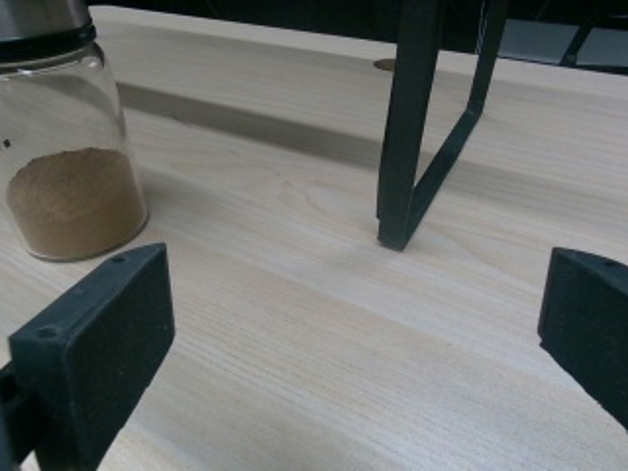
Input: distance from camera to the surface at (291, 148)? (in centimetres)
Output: 21.6 cm
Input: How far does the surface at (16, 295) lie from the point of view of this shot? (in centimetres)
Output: 12.8 cm
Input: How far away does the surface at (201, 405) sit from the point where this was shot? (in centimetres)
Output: 9.9 cm
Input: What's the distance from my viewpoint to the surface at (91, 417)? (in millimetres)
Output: 43 mm
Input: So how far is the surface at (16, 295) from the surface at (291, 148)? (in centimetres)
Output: 13.3 cm
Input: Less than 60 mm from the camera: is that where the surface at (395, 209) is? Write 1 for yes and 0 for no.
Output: 0
